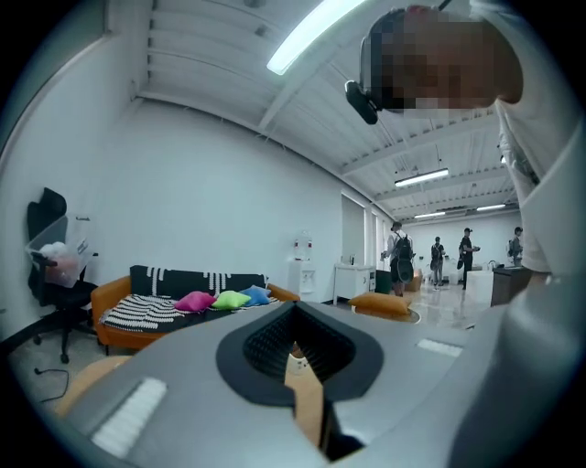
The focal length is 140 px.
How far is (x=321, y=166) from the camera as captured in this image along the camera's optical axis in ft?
9.157

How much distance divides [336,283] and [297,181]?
2.109 meters

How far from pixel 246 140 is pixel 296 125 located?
0.815 metres

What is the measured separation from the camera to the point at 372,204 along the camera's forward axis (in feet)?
14.165

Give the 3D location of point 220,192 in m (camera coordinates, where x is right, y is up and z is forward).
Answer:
(-0.914, 0.526, 1.553)

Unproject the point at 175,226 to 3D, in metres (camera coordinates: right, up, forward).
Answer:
(-1.282, 0.092, 1.222)

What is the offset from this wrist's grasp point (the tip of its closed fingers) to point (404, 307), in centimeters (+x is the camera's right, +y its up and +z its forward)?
(88.0, -53.7, 75.3)

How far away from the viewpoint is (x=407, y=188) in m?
3.178

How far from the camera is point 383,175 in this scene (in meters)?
2.913

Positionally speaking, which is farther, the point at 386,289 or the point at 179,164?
the point at 386,289

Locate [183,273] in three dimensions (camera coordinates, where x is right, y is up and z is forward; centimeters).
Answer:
(-115.8, -41.2, 119.4)

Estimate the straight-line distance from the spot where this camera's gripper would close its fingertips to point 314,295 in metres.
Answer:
2.035

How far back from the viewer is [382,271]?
301.7 centimetres

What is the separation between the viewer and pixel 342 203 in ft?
10.765

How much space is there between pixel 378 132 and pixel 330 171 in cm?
121.2

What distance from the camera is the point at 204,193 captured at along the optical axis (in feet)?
4.721

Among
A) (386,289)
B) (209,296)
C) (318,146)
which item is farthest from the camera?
(386,289)

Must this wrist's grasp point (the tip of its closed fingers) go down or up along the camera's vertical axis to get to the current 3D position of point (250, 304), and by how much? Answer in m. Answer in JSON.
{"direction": "down", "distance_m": 0.637}

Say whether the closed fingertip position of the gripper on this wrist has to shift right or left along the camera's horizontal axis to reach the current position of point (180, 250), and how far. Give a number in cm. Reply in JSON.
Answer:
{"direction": "left", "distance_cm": 122.6}

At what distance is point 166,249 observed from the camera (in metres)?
1.141

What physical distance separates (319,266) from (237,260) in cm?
143.5

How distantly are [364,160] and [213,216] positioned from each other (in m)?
2.824

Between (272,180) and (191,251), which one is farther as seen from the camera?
(272,180)

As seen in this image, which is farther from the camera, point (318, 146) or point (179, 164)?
point (318, 146)

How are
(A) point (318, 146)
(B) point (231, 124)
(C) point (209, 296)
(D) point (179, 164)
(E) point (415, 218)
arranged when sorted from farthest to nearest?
(E) point (415, 218), (A) point (318, 146), (B) point (231, 124), (D) point (179, 164), (C) point (209, 296)

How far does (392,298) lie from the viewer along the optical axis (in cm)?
103.6

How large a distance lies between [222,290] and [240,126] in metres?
2.339
